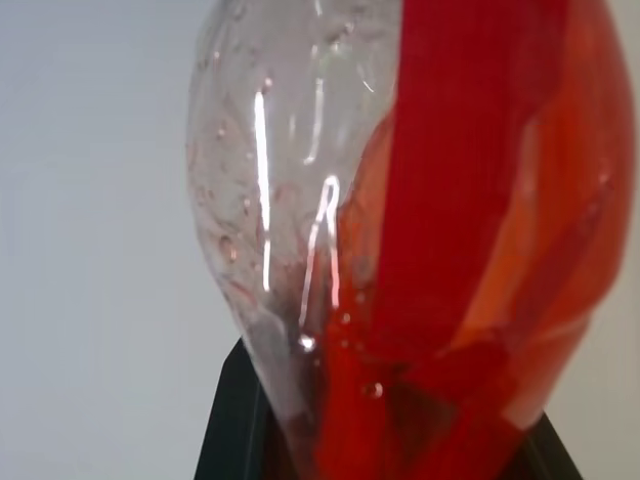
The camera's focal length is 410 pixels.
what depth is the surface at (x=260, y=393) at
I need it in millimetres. 61mm
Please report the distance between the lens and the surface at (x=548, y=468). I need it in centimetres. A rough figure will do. 7cm
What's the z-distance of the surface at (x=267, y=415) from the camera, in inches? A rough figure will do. 2in
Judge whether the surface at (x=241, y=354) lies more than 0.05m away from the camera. yes
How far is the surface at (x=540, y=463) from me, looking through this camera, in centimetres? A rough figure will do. 6cm
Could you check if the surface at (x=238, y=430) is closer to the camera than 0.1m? yes
